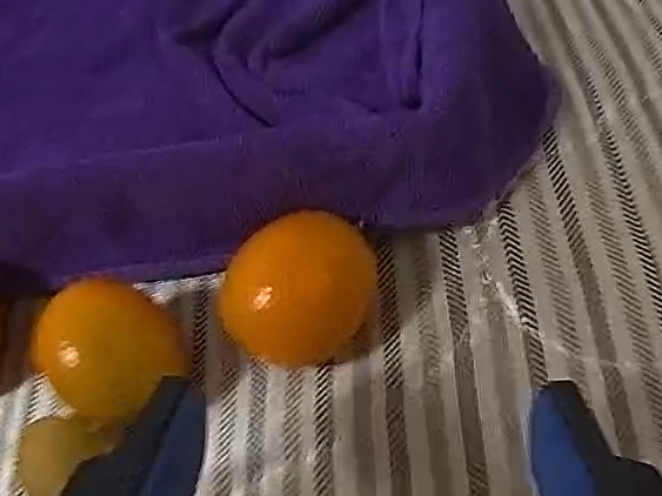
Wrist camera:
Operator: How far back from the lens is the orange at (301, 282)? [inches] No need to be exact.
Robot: Its depth is about 6 in.
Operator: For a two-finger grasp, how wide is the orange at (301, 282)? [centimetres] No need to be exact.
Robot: My estimate is 3 cm.
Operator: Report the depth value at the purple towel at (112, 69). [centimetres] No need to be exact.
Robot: About 24 cm.
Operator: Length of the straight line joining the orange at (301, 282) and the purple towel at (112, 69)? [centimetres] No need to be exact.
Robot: roughly 14 cm
